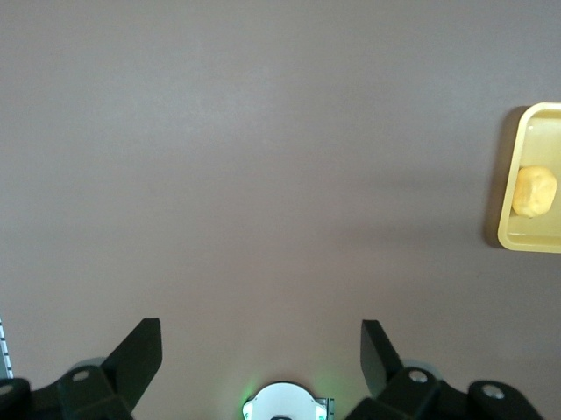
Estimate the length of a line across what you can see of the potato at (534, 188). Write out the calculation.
True size ≈ 8.9 cm
Edge pixels: (529, 217), (539, 166)
Size in the image = √((539 − 529)² + (217 − 166)²) = 52 px
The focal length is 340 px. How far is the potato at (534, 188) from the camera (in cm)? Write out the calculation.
Distance from the camera = focal length × true size / size in the image = 340 × 8.9 / 52 = 58.2 cm
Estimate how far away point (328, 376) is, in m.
0.74
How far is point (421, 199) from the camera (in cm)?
64.0
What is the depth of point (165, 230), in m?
0.70
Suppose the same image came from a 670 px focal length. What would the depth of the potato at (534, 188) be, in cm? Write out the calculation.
Distance from the camera = focal length × true size / size in the image = 670 × 8.9 / 52 = 114.7 cm
